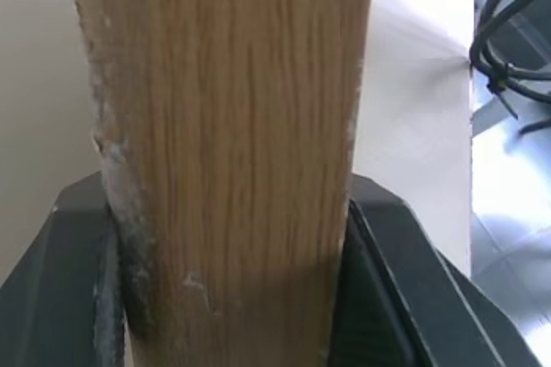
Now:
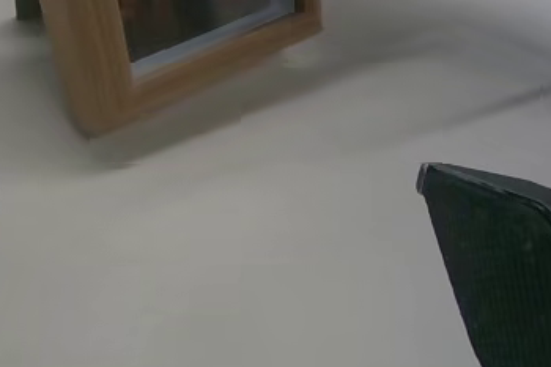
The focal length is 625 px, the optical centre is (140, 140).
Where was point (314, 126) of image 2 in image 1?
hidden
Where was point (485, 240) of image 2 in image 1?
on the gripper
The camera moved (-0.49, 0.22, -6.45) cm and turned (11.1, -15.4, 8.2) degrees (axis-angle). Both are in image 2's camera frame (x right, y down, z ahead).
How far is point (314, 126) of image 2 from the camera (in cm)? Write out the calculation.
In image 1: hidden, so can't triangulate
Depth ≈ 27.5 cm
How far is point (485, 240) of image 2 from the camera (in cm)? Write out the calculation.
In image 1: it moves with the camera, so can't triangulate
Depth ≈ 8.2 cm
